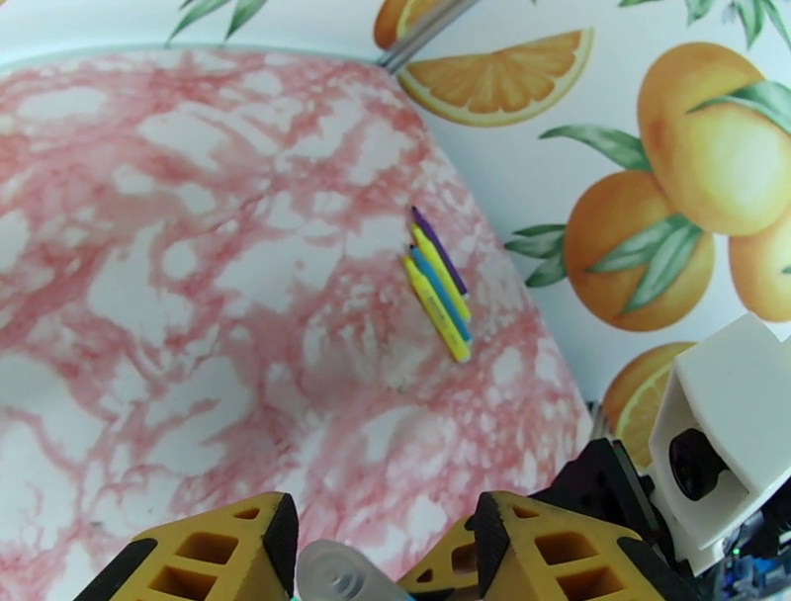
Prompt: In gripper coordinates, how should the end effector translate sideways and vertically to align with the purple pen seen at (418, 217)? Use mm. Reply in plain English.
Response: In the gripper's own frame, pointing the fingers straight at the purple pen seen at (418, 217) calls for a shift of 37 mm to the right and 43 mm down.

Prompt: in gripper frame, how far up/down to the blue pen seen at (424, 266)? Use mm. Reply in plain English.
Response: The gripper's vertical error to the blue pen seen at (424, 266), expressed in its own frame, is 79 mm down.

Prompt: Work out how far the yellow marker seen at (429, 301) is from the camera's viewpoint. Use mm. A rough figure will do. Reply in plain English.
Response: It's roughly 421 mm from the lens.

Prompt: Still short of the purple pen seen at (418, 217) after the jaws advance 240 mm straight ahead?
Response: Yes.

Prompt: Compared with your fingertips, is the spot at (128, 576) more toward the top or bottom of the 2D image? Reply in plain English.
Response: The spot at (128, 576) is closer to the bottom edge than the fingertips.

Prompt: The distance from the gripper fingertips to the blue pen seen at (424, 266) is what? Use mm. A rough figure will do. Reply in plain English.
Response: 358 mm from the fingertips.

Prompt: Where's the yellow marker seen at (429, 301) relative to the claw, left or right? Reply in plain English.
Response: right

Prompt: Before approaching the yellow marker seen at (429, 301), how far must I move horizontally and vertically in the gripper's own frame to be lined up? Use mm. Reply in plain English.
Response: The gripper should go 43 mm to the right and 105 mm down.

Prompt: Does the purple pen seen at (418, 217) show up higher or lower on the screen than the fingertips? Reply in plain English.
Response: The purple pen seen at (418, 217) is higher in the frame.

